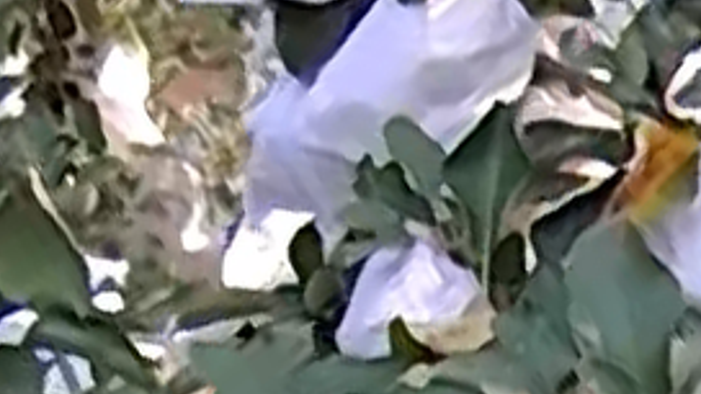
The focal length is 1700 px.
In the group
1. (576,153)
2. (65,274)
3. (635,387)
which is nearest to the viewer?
(635,387)

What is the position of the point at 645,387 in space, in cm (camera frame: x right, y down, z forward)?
(11.5, 7.5, 66.7)

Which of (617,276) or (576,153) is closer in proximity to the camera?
(617,276)

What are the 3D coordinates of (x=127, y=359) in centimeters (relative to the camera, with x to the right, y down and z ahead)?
(-13.4, 9.8, 102.5)

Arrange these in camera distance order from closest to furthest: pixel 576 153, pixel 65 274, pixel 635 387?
pixel 635 387 < pixel 65 274 < pixel 576 153

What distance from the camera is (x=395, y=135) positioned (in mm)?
967

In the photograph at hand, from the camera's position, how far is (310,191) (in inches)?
42.93

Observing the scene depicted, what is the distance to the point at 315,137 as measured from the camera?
104.2cm

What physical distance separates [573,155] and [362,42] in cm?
17.0

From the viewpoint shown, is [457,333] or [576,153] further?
[576,153]

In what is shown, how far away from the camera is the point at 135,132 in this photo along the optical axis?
72.70 inches

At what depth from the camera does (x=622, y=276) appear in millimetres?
704

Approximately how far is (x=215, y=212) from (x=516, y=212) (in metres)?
0.891

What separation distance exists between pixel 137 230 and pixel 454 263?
0.768 m

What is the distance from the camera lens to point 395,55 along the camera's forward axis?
1.012 meters

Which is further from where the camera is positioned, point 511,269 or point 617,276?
point 511,269

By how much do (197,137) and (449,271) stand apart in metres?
0.861

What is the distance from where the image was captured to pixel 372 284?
0.906 meters

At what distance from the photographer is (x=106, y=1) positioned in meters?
1.711

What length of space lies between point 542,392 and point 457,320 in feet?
0.251

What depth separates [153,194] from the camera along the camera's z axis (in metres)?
1.655

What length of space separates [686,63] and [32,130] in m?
0.907

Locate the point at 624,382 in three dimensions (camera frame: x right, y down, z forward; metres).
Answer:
(0.108, 0.073, 0.671)
